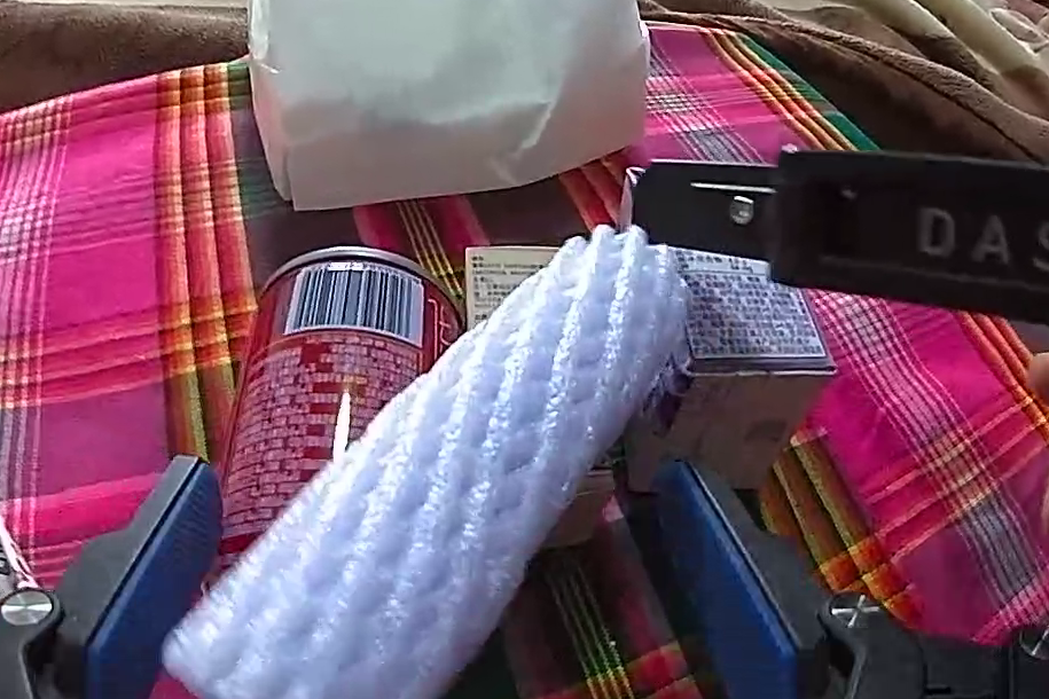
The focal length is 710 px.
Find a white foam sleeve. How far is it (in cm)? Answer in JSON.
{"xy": [355, 610], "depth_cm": 7.7}
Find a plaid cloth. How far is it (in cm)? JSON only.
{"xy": [56, 309], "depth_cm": 19.8}
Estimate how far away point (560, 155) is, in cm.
22.9
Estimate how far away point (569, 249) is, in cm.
13.2
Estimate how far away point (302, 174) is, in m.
0.207
